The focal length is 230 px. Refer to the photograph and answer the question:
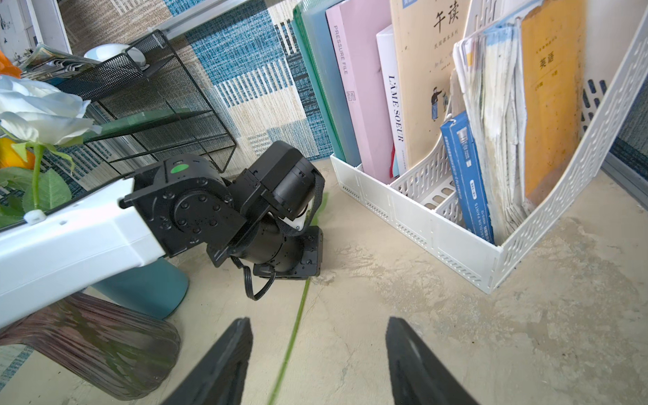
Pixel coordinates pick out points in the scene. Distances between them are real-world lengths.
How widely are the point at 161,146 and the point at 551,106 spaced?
0.924m

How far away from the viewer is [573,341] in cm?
25.6

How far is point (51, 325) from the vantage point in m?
0.261

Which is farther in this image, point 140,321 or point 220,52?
point 220,52

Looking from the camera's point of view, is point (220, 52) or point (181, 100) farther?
point (181, 100)

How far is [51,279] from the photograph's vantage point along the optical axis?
0.166m

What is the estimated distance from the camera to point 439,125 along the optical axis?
37.1 centimetres

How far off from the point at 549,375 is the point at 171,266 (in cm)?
58.2

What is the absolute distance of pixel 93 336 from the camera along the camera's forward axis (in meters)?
0.298

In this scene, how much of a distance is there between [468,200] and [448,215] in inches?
1.74

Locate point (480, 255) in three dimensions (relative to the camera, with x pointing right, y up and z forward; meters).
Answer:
(0.183, -0.057, 0.279)

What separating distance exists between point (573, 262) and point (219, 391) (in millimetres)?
421

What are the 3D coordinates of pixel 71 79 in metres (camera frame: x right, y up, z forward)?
(-0.492, 0.224, 0.438)

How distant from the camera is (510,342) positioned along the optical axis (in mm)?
271

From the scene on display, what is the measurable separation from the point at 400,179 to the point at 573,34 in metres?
0.234

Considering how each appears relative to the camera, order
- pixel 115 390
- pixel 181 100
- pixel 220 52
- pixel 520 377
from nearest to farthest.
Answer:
pixel 520 377 → pixel 115 390 → pixel 220 52 → pixel 181 100

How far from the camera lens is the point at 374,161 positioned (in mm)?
409

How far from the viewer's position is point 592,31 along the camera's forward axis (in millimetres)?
283

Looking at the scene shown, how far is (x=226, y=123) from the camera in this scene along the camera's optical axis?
2.220ft

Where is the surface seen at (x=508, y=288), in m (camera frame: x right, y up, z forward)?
(0.236, -0.104, 0.307)

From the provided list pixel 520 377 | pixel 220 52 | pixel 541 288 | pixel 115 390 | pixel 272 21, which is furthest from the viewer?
pixel 220 52

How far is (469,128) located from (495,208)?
4.13 inches

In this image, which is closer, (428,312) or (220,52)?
(428,312)
